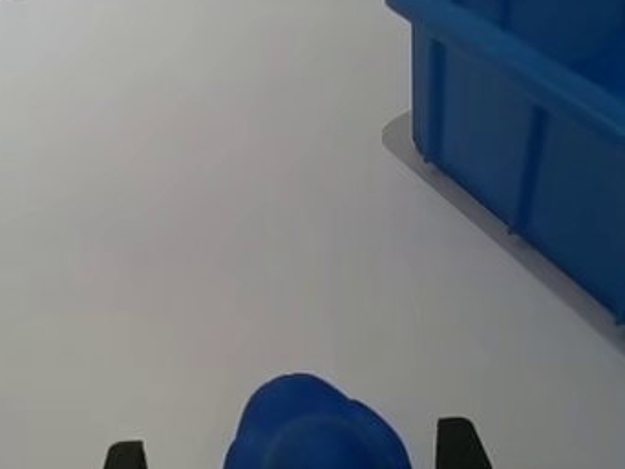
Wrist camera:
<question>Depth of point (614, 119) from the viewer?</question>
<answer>The camera is 17.5 centimeters from point (614, 119).</answer>
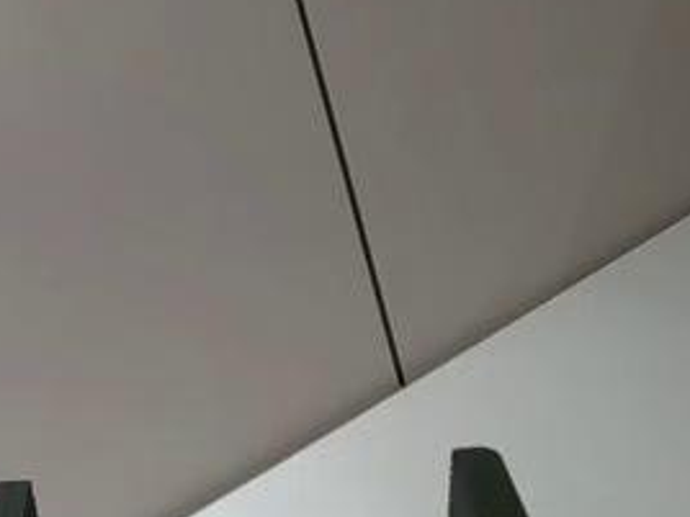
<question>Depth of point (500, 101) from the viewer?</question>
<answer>The camera is 62.5 centimeters from point (500, 101).</answer>
